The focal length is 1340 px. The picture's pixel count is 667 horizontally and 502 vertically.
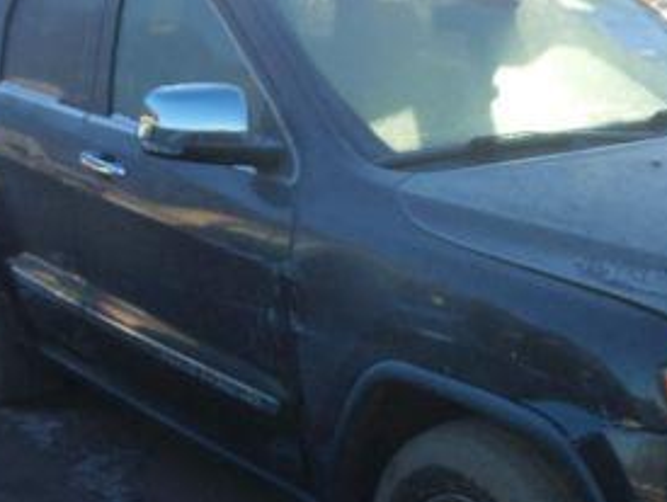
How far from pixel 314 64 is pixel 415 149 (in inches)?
15.2

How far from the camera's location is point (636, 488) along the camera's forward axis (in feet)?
8.27

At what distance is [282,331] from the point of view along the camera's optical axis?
3.49 m

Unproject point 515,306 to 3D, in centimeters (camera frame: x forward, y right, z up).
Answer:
(275, 37, -11)

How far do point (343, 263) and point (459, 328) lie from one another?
1.52ft

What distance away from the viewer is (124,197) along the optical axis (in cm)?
417

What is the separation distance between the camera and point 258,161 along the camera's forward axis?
350cm

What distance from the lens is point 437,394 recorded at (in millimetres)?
2941

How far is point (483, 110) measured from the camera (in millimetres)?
3633

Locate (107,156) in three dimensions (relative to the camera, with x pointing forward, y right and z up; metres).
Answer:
(4.27, -0.68, 0.28)

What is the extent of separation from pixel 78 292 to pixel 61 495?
73 centimetres

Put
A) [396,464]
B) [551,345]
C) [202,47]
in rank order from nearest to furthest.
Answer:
[551,345], [396,464], [202,47]

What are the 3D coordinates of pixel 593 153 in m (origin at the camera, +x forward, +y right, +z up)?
(3.43, 0.66, 0.25)

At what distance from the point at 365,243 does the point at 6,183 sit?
2185mm

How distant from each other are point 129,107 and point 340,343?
1.37 meters

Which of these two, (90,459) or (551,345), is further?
(90,459)

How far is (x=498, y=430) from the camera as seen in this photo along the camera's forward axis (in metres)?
2.87

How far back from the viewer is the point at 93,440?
5.24m

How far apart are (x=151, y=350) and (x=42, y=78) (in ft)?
3.98

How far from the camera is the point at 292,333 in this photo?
11.3 ft

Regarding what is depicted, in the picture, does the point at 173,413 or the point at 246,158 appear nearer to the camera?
the point at 246,158

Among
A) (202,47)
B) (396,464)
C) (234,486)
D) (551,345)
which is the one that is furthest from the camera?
(234,486)

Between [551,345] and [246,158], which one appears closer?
[551,345]
